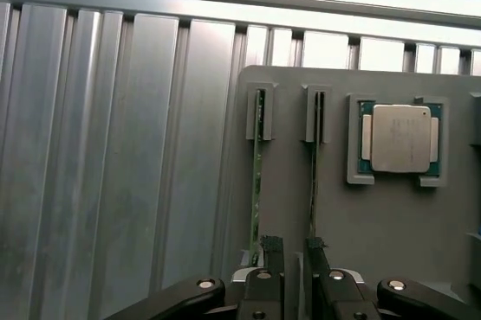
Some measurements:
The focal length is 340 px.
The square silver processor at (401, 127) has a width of 0.037 m.
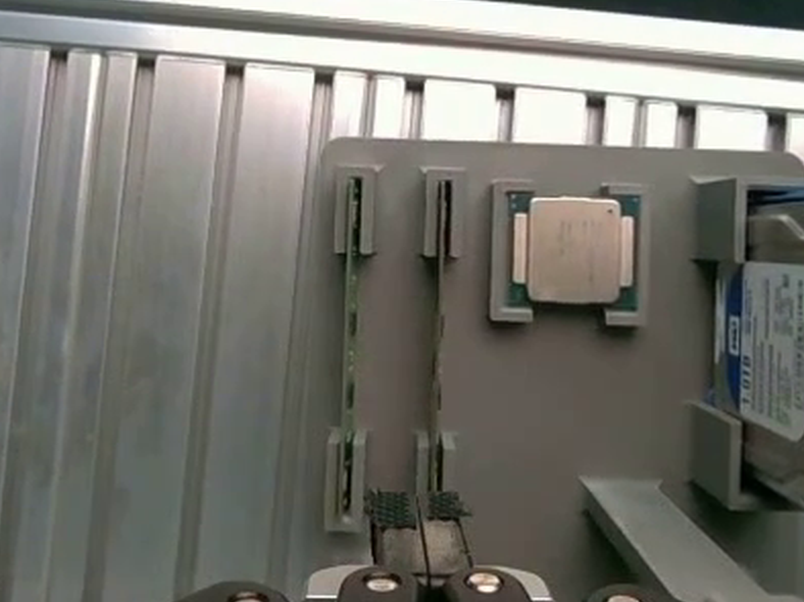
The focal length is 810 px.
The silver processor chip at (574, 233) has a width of 0.038 m.
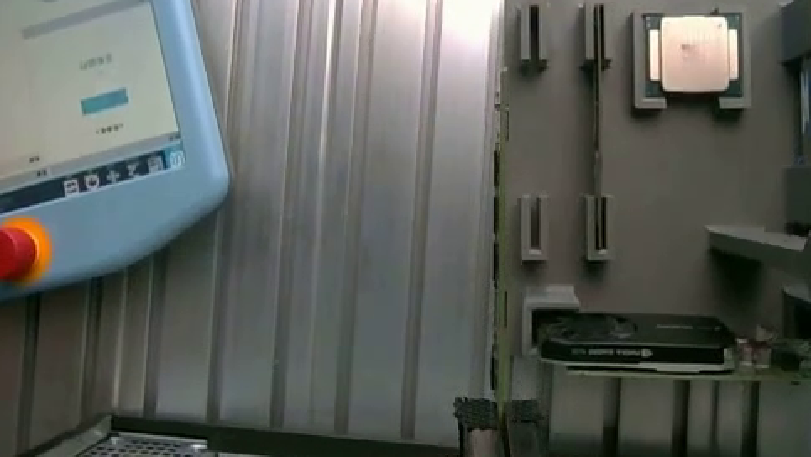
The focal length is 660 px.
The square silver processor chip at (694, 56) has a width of 0.049 m.
